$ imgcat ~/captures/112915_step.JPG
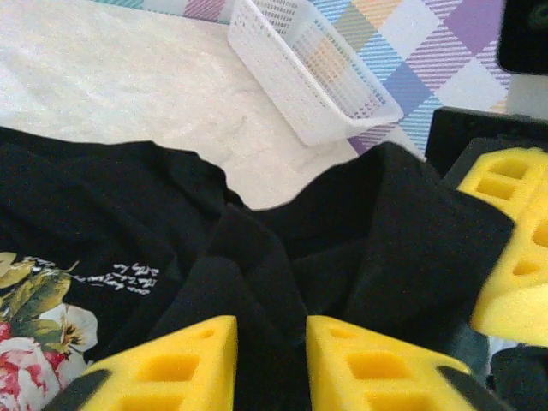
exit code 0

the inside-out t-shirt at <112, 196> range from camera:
289mm
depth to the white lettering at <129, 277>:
271mm
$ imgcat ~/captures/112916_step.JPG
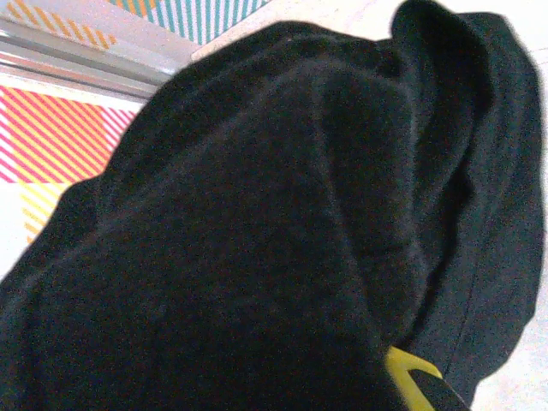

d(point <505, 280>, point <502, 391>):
97mm
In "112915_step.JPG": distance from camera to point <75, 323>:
235mm
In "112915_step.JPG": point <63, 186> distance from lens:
273mm
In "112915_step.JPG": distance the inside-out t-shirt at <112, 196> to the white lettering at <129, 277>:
72mm
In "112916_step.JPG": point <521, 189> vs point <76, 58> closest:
point <521, 189>
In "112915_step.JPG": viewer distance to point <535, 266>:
87mm
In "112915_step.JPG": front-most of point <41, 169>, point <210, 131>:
point <41, 169>
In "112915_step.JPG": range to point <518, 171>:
113mm
